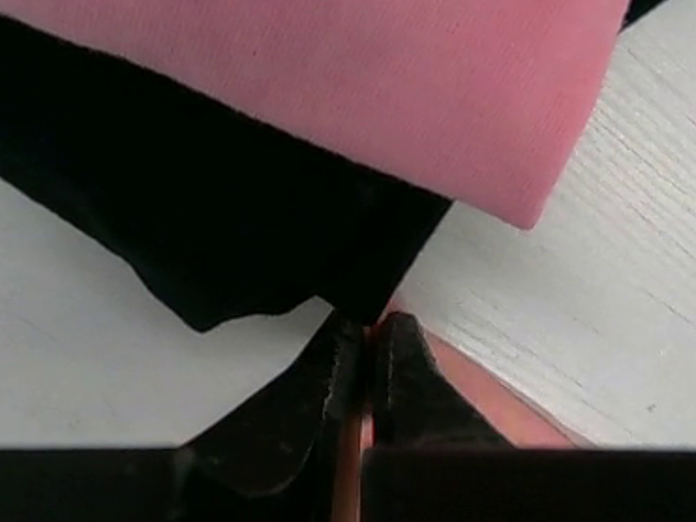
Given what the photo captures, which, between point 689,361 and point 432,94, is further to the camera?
point 689,361

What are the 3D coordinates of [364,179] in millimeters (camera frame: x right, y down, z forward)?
(3, -11, 102)

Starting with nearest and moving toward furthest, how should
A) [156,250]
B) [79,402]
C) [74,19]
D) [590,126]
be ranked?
[74,19] < [156,250] < [590,126] < [79,402]

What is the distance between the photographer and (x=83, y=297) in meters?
0.15

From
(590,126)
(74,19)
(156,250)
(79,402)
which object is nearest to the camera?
(74,19)

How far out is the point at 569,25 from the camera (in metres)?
0.08

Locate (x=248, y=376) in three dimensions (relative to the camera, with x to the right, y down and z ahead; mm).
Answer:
(-21, 24, 158)

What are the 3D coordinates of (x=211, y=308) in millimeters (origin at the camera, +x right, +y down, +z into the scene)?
(-21, 7, 118)

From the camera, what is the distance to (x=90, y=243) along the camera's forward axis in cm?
14.6

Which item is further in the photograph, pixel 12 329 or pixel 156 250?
pixel 12 329

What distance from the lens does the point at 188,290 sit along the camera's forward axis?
11.6cm

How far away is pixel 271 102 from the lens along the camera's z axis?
3.60 inches

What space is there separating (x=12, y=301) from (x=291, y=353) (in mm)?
56

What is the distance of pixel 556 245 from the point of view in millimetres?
146

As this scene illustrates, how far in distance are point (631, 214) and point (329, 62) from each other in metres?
0.08

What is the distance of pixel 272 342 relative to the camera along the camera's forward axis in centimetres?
15.5

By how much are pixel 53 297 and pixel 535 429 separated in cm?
10.5

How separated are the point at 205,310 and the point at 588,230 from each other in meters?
0.08

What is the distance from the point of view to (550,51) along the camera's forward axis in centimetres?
8.4

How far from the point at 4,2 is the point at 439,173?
5.5cm

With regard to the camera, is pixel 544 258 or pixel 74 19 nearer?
pixel 74 19

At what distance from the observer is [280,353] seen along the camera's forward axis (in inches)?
6.13

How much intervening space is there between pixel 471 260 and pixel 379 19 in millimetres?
73
